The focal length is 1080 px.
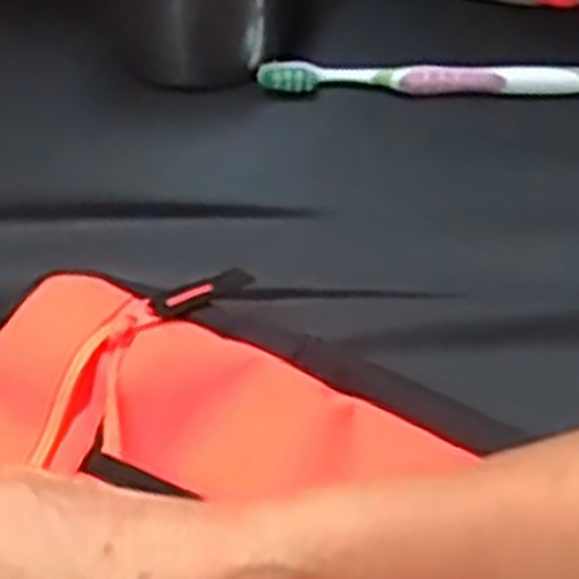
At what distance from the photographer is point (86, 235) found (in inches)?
19.67

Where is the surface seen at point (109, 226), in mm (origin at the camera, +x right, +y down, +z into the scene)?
(-84, -30, 502)

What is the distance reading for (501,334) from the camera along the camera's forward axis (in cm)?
46.4

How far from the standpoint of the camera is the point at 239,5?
56.9 centimetres

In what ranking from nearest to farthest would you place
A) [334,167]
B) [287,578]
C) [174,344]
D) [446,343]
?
1. [287,578]
2. [174,344]
3. [446,343]
4. [334,167]

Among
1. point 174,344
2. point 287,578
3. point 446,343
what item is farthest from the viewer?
point 446,343

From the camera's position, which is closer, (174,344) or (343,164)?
(174,344)

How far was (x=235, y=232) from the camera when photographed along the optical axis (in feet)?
1.655

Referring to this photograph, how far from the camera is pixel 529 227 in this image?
0.511m

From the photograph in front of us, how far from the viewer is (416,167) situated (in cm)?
54.1

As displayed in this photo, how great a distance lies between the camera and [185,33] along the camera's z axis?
56.9cm

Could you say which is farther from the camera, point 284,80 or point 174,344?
point 284,80

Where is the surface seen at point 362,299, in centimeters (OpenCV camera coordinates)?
(3.1, 0.4, 47.6)

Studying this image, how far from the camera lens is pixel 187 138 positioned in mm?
575

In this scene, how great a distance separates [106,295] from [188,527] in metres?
0.141

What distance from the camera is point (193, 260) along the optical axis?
49.8 cm

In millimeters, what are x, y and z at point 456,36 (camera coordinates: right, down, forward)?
(99, -151, 661)

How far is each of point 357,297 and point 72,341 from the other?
13.3 cm

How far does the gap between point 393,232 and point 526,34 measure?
0.635ft

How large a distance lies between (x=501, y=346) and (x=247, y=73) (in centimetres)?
21.9

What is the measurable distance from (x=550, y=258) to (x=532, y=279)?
0.018 metres

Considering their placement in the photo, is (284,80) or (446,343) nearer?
(446,343)

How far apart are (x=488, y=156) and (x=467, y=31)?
143mm
